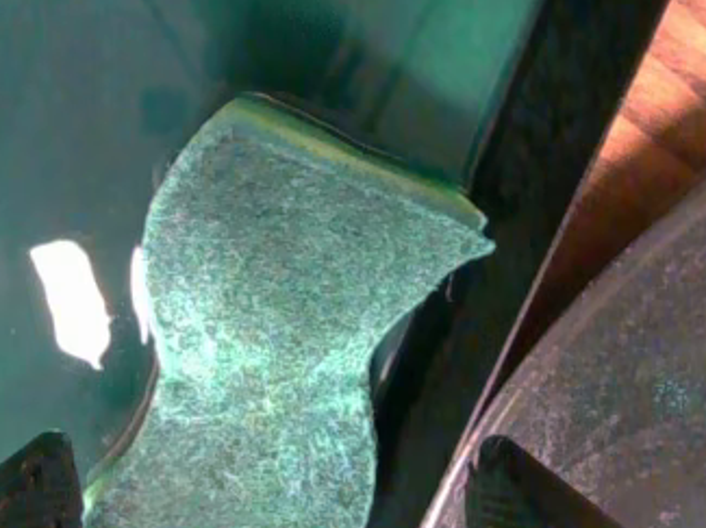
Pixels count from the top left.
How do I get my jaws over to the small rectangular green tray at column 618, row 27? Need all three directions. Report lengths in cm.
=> Right by 7.0 centimeters, then up by 4.5 centimeters, then forward by 7.3 centimeters
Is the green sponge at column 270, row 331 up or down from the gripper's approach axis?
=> Down
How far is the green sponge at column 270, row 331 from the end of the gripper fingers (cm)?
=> 6.5 centimeters
